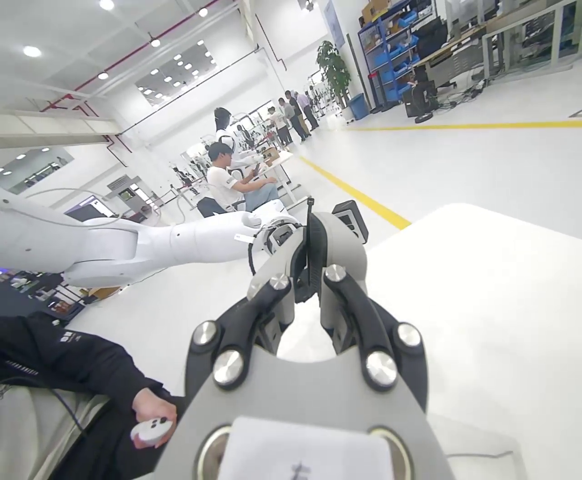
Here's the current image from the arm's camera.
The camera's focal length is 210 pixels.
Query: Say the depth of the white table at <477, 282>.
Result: In camera coordinates, the white table at <477, 282> has a depth of 0.38 m.
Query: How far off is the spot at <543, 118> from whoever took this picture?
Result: The camera depth at the spot at <543, 118> is 1.81 m.
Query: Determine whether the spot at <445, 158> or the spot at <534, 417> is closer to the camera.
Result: Comparing the spot at <445, 158> with the spot at <534, 417>, the nearer to the camera is the spot at <534, 417>.
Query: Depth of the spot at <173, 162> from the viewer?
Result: The camera sees the spot at <173, 162> at a depth of 6.00 m.
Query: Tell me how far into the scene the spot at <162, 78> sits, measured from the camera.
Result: The camera's distance to the spot at <162, 78> comes out to 5.49 m.
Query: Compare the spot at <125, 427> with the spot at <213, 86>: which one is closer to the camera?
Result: Checking the spot at <125, 427> against the spot at <213, 86>, the one with less depth is the spot at <125, 427>.
